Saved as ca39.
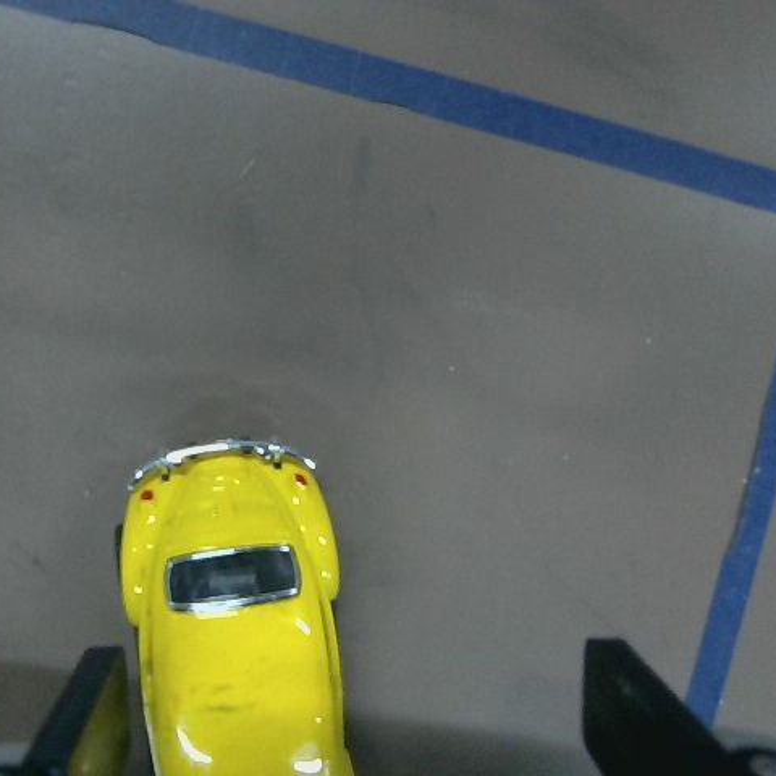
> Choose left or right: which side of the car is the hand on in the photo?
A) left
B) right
B) right
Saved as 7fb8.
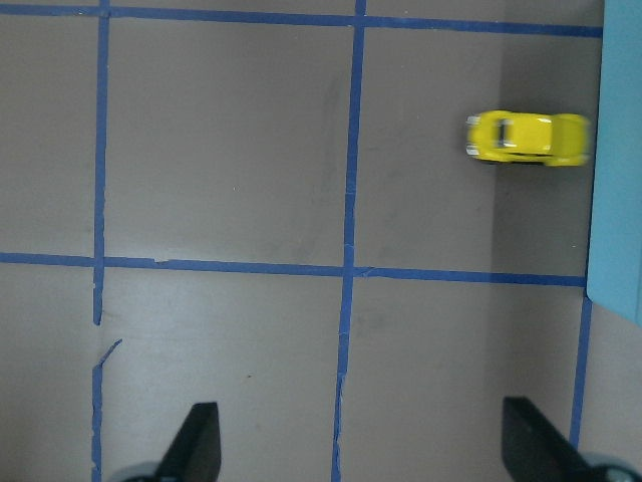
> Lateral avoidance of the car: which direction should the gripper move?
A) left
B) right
A) left
